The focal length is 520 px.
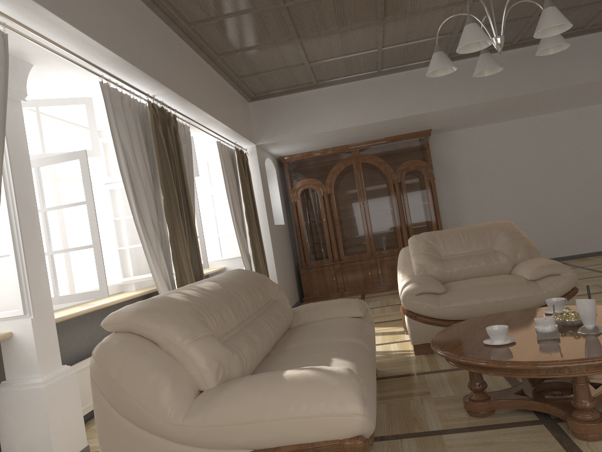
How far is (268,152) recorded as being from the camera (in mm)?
7553

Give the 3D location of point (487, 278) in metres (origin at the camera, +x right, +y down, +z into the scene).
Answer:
(1.49, 0.42, 4.18)

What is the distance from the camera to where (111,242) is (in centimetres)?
472

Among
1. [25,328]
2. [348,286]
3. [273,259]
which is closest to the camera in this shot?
[25,328]

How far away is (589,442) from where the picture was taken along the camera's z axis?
2.22 meters

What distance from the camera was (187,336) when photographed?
2027 mm

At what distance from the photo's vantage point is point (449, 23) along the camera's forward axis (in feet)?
17.0

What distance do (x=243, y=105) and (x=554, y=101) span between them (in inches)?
168

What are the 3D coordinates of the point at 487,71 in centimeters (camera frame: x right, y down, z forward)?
(109, -90, 304)

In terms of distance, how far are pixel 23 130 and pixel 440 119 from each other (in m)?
5.49

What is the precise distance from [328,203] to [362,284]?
53.1 inches

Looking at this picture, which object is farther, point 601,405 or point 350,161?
point 350,161

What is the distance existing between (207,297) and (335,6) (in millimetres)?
2959

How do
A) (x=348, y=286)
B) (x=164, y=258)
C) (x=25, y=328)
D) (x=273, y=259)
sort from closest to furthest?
(x=25, y=328), (x=164, y=258), (x=273, y=259), (x=348, y=286)

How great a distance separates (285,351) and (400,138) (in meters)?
5.67

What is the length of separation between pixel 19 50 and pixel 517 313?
320cm

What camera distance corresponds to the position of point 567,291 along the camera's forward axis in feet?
12.6

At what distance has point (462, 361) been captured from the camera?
2.39m

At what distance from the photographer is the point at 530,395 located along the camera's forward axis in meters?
2.62

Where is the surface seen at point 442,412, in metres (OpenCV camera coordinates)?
(0.76, 1.00, 2.80)

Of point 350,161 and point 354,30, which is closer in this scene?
point 354,30

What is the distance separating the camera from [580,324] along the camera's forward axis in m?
2.60

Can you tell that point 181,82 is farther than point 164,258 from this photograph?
Yes
